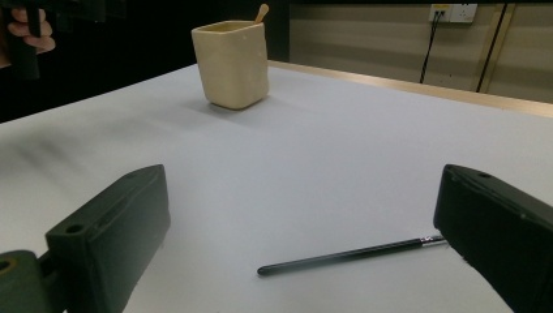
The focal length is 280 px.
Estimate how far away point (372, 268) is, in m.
0.188
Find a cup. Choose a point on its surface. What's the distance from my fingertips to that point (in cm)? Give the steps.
Where the fingertips would meet: at (298, 172), depth ≈ 11.2 cm
Cup: at (231, 63), depth ≈ 37.6 cm
Ahead = object depth - fingertip depth = 37.6 - 11.2 = 26.4 cm
Right of the fingertips ≈ -6.8 cm
Down from the fingertips ≈ -12.9 cm
Total distance = √(ahead² + right² + down²) = √(26.4² + (-6.8)² + (-12.9)²) = 30.2 cm
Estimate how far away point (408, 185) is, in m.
0.252
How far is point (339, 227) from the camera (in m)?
0.219
